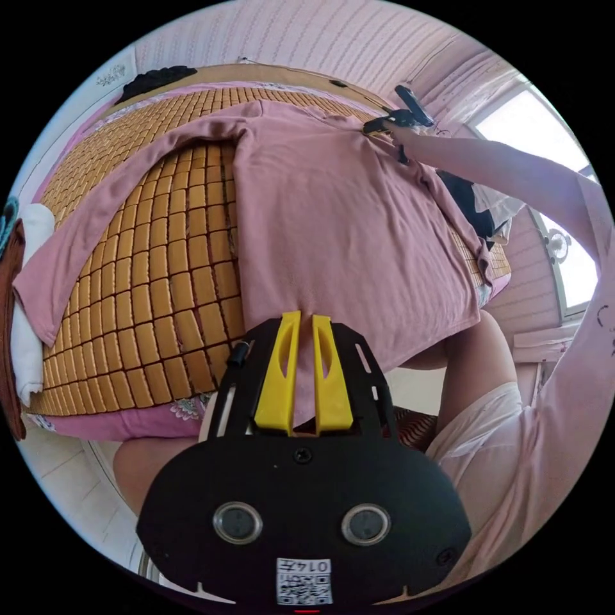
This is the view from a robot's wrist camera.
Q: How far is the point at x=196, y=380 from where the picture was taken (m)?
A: 0.154
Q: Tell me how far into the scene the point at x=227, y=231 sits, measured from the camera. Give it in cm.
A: 19.0
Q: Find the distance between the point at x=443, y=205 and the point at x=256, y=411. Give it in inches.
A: 24.5
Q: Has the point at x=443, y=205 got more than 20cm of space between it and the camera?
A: yes
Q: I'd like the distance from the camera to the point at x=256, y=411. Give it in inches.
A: 2.5
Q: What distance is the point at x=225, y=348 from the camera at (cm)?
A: 16.9
